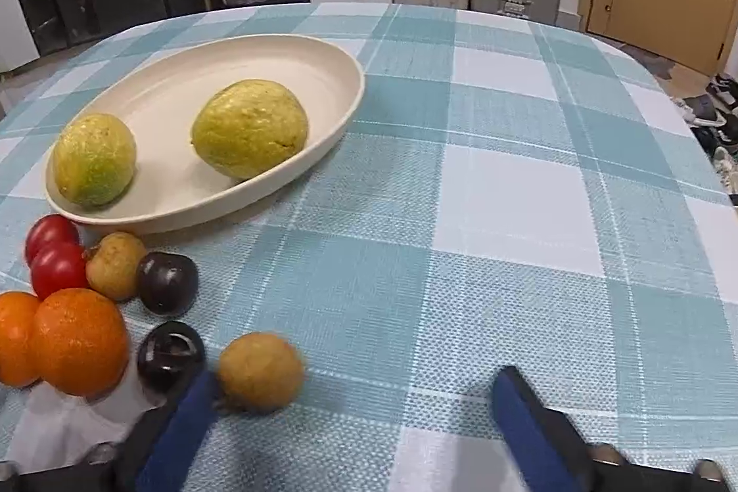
Judging by the image, how wide do you think the small brown round fruit seen at column 260, row 369 is? A rough figure will do. 3 cm.
Tell which is farther away: the blue-and-white checked cloth or the small brown round fruit seen at column 260, row 369. The blue-and-white checked cloth.
How much distance separates the camera from the cream plate? A rough figure will do. 20 cm.
